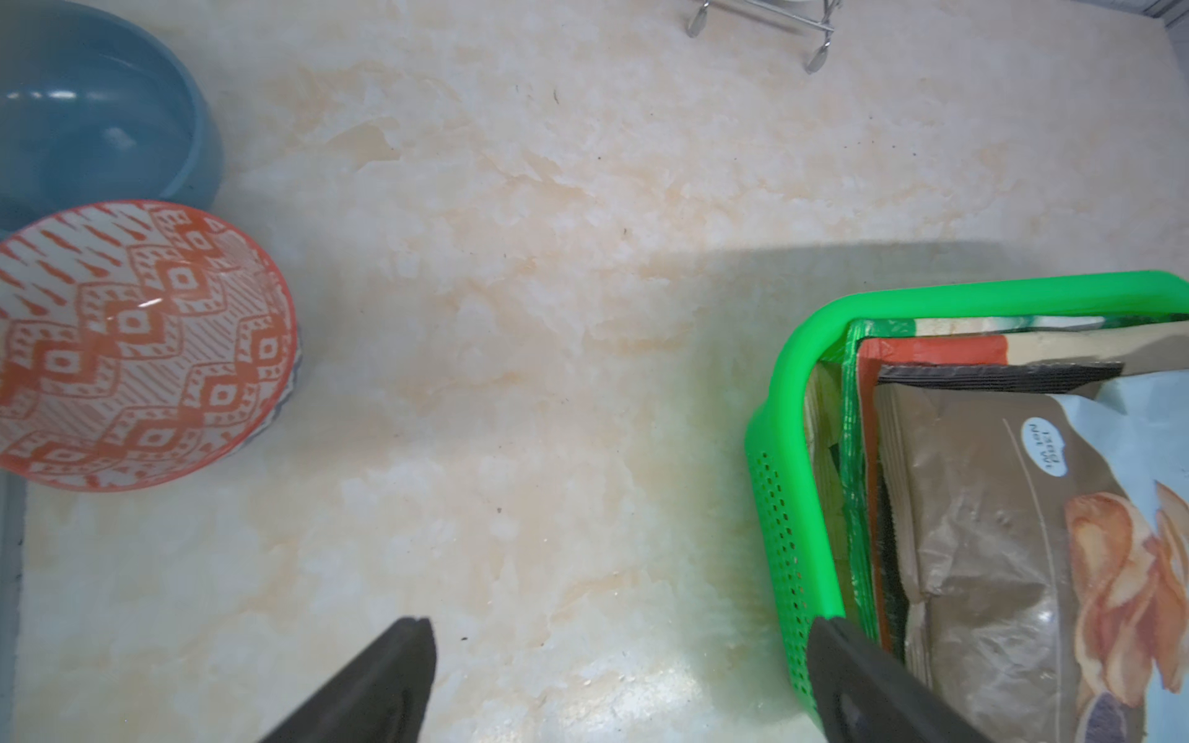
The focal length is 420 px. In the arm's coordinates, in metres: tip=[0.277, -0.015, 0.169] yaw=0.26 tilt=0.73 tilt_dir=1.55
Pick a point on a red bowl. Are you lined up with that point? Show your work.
Red bowl: at (142, 347)
Going straight down, the gripper lands at: (545, 546)
Error right in the image ≈ -0.194 m
Error up in the image ≈ 0.092 m
Image right, in the arm's axes = (cos(yaw), sin(yaw)) = (cos(0.26), sin(0.26)) = (0.966, 0.257)
Image up, in the arm's axes = (-sin(yaw), cos(yaw)) = (-0.257, 0.966)
Move = error right × image right + error up × image up = -0.194 × (0.966, 0.257) + 0.092 × (-0.257, 0.966) = (-0.211, 0.039) m
Goal = tip + move = (0.277, -0.015) + (-0.211, 0.039) = (0.066, 0.024) m
Distance to move = √((-0.211)² + 0.039²) = 0.215 m
Lined up (within 0.02 m)? 0.215 ≥ 0.02, so no
